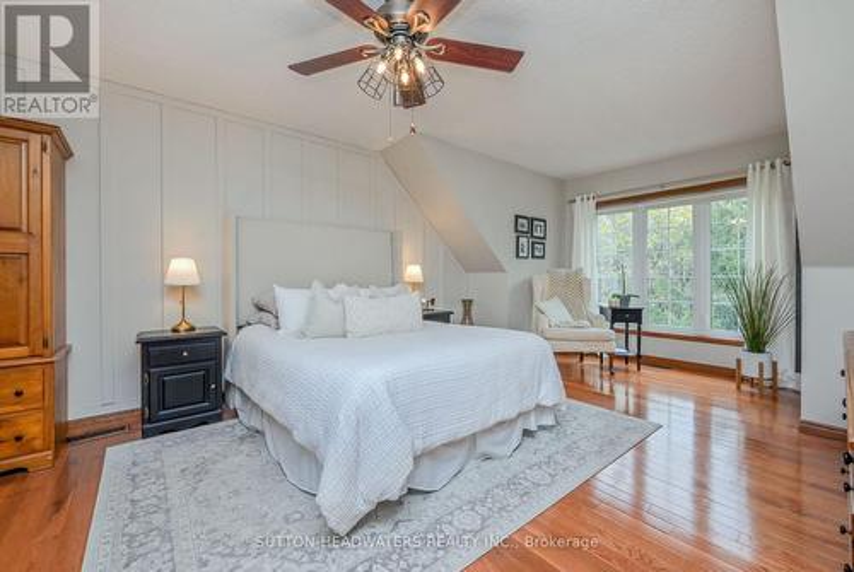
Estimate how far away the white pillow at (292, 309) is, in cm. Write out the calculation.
Opposite edges: (292, 287), (292, 333)
Real span ≈ 35.0 cm
Span in pixels = 333 − 287 = 46 px
Focal length ≈ 390 px
Depth = focal length × real span / span in pixels = 390 × 35.0 / 46 = 296.7 cm
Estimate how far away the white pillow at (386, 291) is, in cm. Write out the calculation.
Opposite edges: (367, 292), (409, 288)
Real span ≈ 37.9 cm
Span in pixels = √((409 − 367)² + (292 − 288)²) = 42 px
Depth = focal length × real span / span in pixels = 390 × 37.9 / 42 = 351.9 cm
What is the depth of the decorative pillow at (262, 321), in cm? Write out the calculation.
Opposite edges: (246, 321), (277, 325)
Real span ≈ 26.2 cm
Span in pixels = √((277 − 246)² + (325 − 321)²) = 31 px
Depth = focal length × real span / span in pixels = 390 × 26.2 / 31 = 329.6 cm
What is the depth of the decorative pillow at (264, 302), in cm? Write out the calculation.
Opposite edges: (271, 287), (272, 315)
Real span ≈ 23.3 cm
Span in pixels = √((272 − 271)² + (315 − 287)²) = 28 px
Depth = focal length × real span / span in pixels = 390 × 23.3 / 28 = 324.5 cm
